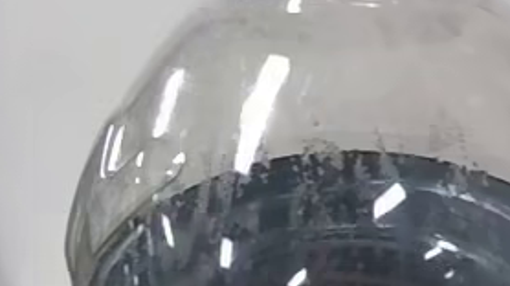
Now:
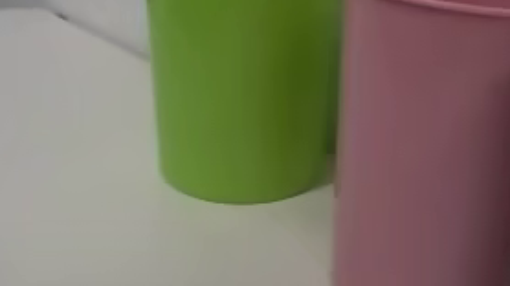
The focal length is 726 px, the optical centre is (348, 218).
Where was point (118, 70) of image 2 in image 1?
out of view
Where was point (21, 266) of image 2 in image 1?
out of view
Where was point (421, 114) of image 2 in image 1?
out of view
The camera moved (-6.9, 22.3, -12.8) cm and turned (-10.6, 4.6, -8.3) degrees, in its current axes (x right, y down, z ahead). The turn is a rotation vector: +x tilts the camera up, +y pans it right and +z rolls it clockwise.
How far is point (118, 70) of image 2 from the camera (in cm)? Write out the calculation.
Same point in image 1: out of view, so can't triangulate
Depth ≈ 87.5 cm
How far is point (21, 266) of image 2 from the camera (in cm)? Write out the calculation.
Same point in image 1: out of view, so can't triangulate
Depth ≈ 51.3 cm
